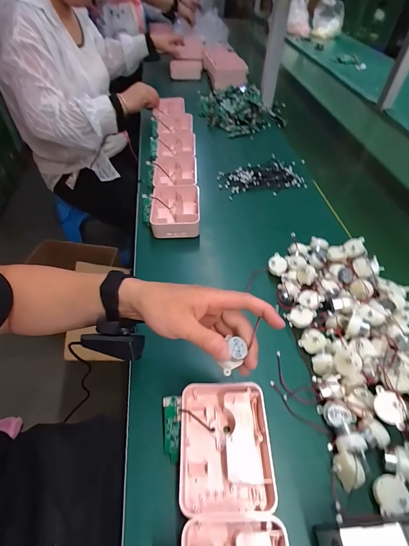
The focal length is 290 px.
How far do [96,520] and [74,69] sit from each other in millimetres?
1143

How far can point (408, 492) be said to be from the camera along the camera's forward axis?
0.30 m

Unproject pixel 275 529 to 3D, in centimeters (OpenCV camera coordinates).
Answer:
(6.6, 24.1, 27.0)

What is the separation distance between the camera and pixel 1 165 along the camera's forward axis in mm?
1585

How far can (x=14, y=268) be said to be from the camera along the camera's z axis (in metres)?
0.38

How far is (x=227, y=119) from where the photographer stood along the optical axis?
90.3 centimetres

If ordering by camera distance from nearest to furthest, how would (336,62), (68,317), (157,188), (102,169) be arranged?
(68,317) < (157,188) < (102,169) < (336,62)

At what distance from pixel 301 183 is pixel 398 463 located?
0.57 m

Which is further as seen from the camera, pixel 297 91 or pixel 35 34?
pixel 297 91

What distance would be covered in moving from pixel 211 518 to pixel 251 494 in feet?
0.20

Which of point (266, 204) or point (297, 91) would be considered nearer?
point (266, 204)

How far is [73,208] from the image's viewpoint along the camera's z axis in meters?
1.14

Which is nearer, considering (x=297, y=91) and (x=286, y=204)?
(x=286, y=204)

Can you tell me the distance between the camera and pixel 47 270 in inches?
15.18

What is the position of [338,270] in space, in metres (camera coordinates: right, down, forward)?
(0.217, -0.005, 0.466)

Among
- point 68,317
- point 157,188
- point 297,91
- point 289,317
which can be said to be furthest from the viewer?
point 297,91

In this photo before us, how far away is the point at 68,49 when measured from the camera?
0.85 metres

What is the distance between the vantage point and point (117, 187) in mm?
1047

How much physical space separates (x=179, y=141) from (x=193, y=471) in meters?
0.73

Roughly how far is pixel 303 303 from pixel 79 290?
326 mm

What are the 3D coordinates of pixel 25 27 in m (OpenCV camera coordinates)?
(-0.449, -0.615, 0.720)

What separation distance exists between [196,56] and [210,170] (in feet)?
1.97

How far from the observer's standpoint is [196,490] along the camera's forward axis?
1.052ft
